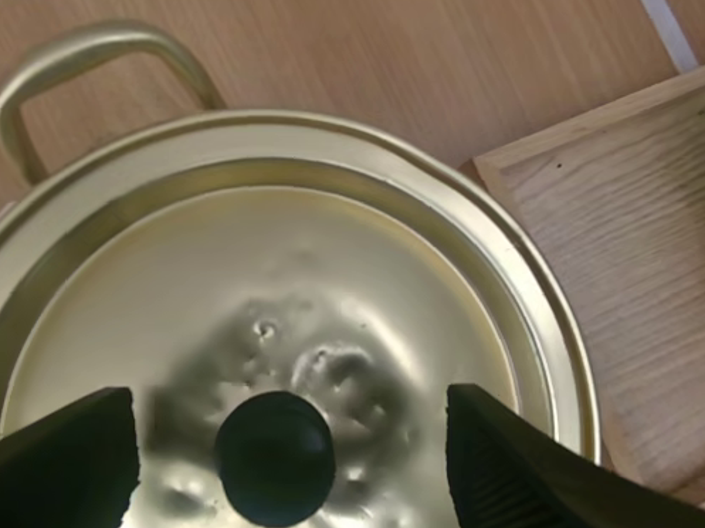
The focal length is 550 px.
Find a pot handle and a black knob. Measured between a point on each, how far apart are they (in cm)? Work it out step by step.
Pot handle: pixel (81, 50), depth ≈ 12.4 cm
Black knob: pixel (274, 442), depth ≈ 11.3 cm
Difference across the image ≈ 9.6 cm
Depth difference = 12.4 − 11.3 = 1.1 cm
Total distance = √(difference across the image² + depth difference²) = √(9.6² + 1.1²) = 9.7 cm
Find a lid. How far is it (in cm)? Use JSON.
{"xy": [223, 257], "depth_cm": 14.5}
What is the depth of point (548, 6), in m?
0.249
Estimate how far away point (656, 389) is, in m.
0.224
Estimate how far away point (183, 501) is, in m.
0.131
